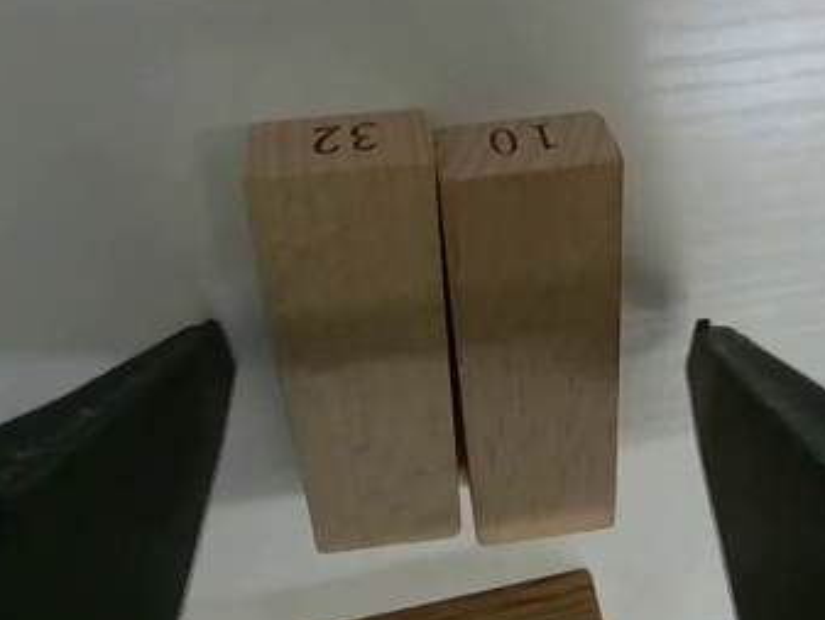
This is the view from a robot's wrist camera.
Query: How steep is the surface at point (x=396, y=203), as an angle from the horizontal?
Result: 5 deg.
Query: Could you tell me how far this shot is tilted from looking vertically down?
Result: 39 deg.
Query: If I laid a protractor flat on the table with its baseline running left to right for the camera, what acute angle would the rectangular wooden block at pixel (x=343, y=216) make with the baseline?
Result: 85 deg.
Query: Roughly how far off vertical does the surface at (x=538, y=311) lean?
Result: 89 deg.
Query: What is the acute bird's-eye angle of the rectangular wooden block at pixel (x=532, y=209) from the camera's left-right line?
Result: 84 deg.
